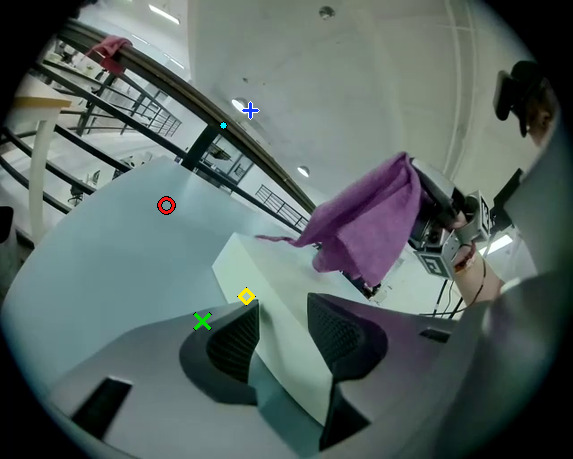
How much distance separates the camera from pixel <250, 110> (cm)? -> 397.9 cm or so.
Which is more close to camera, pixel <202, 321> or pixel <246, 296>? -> Looks like pixel <202, 321>.
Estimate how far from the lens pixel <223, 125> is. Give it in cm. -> 45.5 cm, roughly.
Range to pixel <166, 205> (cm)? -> Pixel <166, 205> sits about 17.4 cm away.
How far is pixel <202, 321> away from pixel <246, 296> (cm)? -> 6.3 cm
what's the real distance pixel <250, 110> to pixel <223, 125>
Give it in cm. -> Roughly 540.6 cm.
